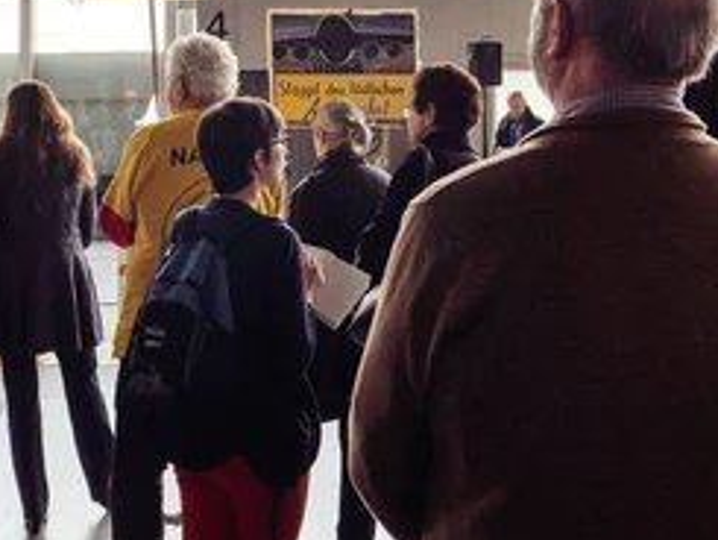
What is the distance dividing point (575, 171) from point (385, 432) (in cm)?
32

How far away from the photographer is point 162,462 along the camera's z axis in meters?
2.80

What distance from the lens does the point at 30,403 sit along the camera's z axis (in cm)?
415

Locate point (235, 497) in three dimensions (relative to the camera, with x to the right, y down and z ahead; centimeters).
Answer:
(-26, 47, 239)

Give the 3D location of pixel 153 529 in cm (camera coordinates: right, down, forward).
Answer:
(-55, 69, 306)

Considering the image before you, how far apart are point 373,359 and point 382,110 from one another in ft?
19.1

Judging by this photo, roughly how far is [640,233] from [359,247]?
227 cm

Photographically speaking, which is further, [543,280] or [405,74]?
[405,74]

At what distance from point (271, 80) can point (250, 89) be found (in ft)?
1.79

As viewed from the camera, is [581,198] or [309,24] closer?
[581,198]

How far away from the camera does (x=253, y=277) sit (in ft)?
7.80

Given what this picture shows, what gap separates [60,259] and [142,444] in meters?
1.42

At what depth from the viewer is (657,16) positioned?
46.4 inches

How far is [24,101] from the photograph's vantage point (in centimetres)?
396

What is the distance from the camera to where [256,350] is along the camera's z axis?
2.39 meters

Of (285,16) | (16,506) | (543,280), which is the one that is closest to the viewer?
(543,280)

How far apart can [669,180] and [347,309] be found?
1.61 meters

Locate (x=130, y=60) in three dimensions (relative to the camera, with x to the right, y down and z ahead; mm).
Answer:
(-2777, -2545, 13707)

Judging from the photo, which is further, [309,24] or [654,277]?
[309,24]

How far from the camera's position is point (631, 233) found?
1.12m

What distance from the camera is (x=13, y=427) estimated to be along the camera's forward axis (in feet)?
13.6

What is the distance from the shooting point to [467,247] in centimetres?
112

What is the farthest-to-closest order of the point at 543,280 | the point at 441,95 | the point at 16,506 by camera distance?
the point at 16,506 → the point at 441,95 → the point at 543,280
